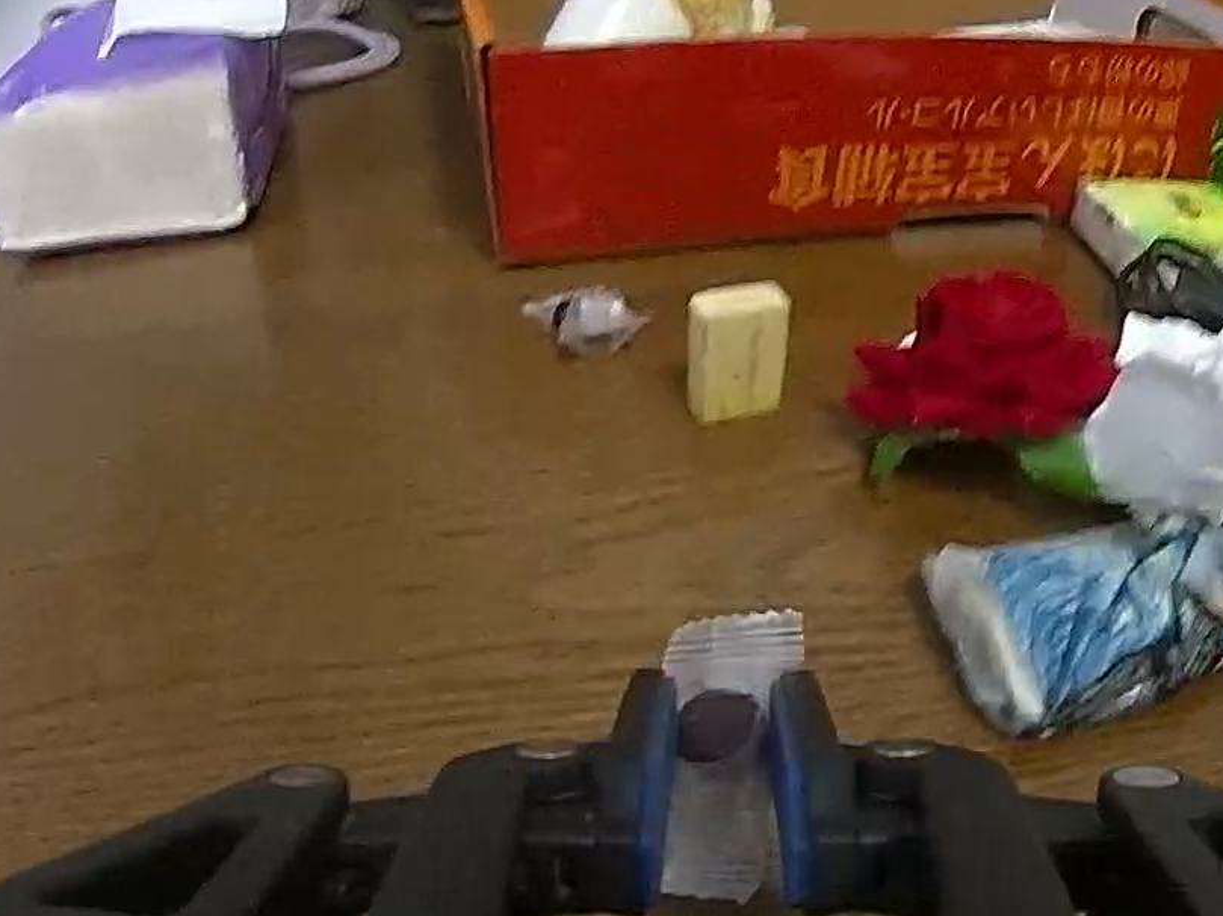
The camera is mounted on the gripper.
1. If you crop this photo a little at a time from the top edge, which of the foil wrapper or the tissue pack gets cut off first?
the tissue pack
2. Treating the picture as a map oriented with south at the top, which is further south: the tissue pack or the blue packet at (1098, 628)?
the tissue pack
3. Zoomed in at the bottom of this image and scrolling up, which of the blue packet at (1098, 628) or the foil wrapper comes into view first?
the blue packet
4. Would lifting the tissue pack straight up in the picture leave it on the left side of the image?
yes
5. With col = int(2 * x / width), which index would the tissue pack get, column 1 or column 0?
column 0
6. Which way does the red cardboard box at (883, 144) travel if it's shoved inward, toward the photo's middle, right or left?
left
